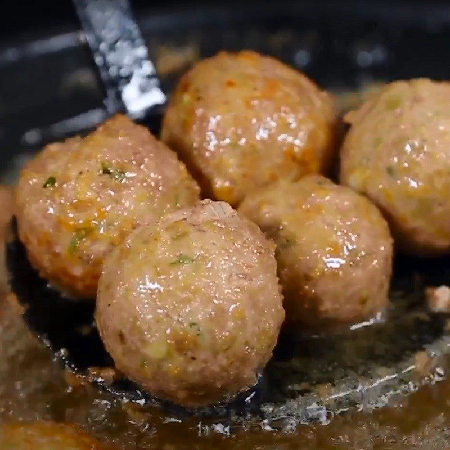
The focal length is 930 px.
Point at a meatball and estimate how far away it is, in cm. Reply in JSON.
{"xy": [192, 305], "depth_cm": 18.2}
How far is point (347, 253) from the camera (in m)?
0.204
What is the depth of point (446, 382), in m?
0.209
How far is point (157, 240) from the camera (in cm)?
18.8
